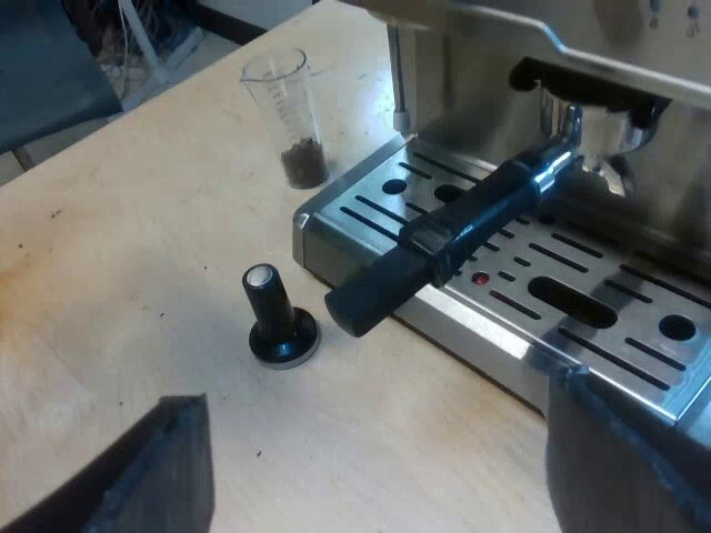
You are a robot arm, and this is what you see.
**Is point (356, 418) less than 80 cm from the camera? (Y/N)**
Y.

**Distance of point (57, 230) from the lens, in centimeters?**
Roughly 63.5 cm.

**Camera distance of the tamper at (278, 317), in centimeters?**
It's 45.9 cm away.

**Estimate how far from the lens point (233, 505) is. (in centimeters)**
Close to 41.1 cm.

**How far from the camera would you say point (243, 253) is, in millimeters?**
That's 569 mm.

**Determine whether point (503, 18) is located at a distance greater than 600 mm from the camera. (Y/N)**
N.

